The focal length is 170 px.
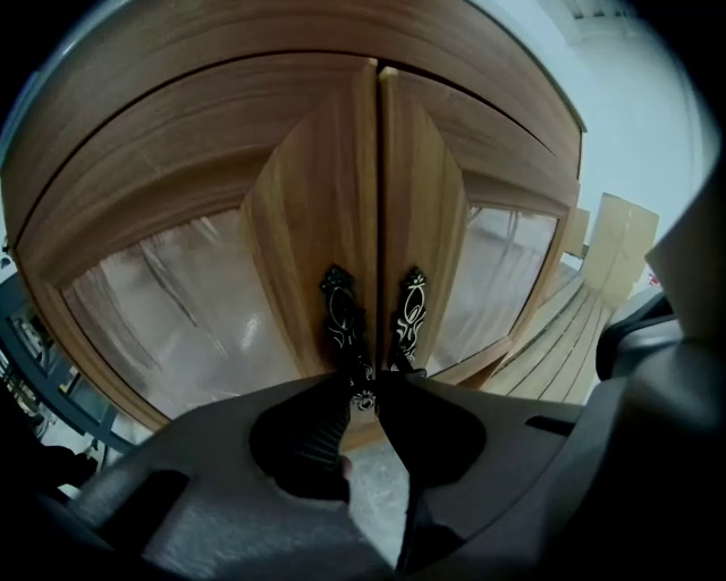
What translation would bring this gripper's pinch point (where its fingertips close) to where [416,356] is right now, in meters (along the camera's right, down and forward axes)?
(0.034, 0.001, 0.014)

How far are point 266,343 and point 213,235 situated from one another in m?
0.069

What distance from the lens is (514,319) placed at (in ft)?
0.619

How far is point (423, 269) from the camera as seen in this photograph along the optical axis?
90 millimetres

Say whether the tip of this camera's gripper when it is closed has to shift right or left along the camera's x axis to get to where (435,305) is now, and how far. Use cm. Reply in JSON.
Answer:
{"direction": "right", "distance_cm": 3.9}

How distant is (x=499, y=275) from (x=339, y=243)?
0.440ft

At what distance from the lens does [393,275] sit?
0.086 m

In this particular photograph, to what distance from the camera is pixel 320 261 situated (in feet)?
0.249

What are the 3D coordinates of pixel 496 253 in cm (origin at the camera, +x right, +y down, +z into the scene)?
(9.8, -2.5, 10.5)

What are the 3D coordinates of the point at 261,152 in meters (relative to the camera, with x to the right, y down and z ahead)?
(-0.037, -0.049, 0.047)

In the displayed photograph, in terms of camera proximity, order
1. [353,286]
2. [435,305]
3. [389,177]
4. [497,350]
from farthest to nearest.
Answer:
1. [497,350]
2. [435,305]
3. [353,286]
4. [389,177]

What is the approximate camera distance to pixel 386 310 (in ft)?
0.312

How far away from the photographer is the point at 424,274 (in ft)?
0.301

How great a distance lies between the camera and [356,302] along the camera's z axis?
0.296 feet

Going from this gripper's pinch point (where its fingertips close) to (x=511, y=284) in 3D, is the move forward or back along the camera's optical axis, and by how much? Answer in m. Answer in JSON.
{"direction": "forward", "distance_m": 0.026}

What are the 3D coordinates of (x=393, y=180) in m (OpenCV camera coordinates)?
(0.013, -0.044, 0.064)

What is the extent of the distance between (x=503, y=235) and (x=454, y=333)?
9.0 cm

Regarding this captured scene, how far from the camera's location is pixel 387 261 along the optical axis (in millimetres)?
82

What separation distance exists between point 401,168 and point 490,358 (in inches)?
11.34

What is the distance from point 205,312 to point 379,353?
109mm

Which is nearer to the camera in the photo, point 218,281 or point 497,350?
point 218,281

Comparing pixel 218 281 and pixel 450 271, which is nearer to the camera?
pixel 218 281

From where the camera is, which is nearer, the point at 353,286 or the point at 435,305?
the point at 353,286

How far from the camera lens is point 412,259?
0.085 m

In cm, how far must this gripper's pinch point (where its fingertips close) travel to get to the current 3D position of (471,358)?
16.0

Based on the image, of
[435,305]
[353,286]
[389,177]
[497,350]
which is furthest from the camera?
[497,350]

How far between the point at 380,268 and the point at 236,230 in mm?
70
